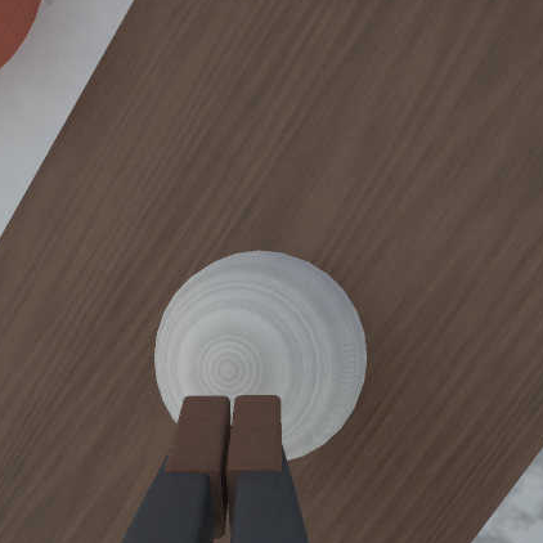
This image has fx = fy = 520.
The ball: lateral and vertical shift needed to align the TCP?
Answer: The offset is 0.3 inches right and 0.3 inches up.
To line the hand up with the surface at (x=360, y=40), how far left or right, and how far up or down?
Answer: 1.6 inches right and 3.1 inches up should do it.
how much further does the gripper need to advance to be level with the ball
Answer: 0.9 inches or so.
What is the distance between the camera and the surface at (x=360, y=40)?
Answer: 7.6 inches from the camera.
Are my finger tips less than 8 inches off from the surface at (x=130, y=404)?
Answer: Yes.
